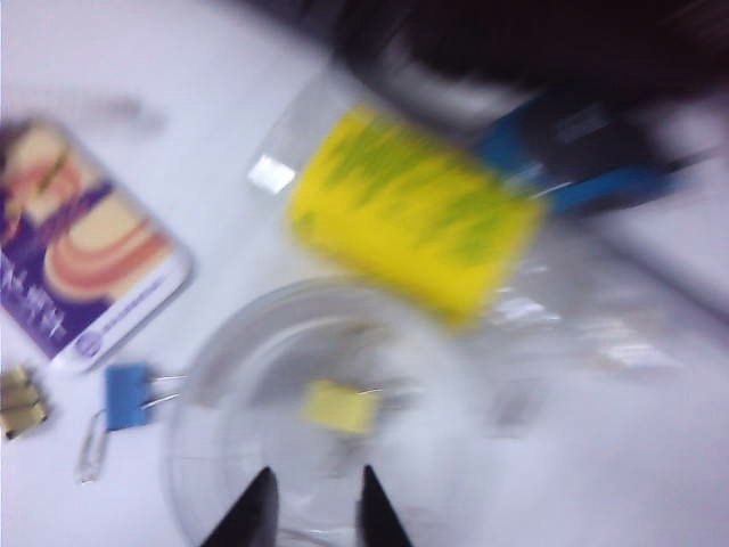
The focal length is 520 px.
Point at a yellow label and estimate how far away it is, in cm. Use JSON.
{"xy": [391, 199], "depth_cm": 18.5}
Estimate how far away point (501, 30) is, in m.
0.235
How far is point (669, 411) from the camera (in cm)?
22.4
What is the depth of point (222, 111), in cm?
25.9
